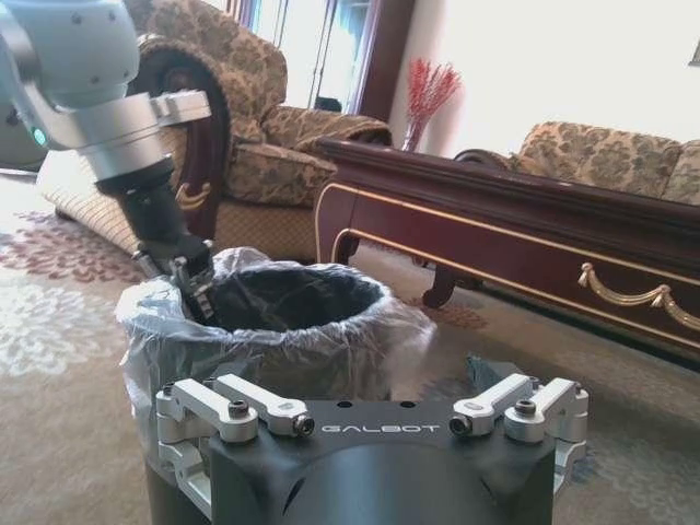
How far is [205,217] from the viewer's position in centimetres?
130.8

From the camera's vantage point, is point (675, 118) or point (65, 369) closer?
point (65, 369)

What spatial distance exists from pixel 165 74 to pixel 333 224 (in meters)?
0.58

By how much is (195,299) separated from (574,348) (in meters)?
1.54

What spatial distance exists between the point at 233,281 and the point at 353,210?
58.7 centimetres

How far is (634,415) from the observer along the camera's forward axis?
3.618 feet

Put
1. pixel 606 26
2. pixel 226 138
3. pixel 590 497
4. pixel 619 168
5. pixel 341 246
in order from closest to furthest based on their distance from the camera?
pixel 590 497
pixel 341 246
pixel 226 138
pixel 619 168
pixel 606 26

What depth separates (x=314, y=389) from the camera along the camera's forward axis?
0.29 m

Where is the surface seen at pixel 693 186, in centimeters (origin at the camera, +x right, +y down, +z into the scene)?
(167.2, -37.8, 202.7)

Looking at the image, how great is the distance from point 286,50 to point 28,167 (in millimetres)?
2097

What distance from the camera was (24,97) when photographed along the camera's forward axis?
30.4cm

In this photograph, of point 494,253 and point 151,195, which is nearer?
point 151,195

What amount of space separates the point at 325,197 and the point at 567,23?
245.5cm

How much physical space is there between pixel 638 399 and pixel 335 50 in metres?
2.97

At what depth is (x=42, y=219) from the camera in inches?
64.42

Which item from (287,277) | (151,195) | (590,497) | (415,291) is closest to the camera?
(151,195)

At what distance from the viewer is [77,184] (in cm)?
149.0

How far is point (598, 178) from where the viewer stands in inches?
87.68

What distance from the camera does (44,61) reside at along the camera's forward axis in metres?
0.30

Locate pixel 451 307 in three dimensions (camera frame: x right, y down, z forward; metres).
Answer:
(0.427, 0.170, 1.712)

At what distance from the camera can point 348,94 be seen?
316.1 centimetres

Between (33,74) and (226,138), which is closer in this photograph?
(33,74)

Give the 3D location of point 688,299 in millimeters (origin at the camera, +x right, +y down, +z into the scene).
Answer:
(523, 51, 644)
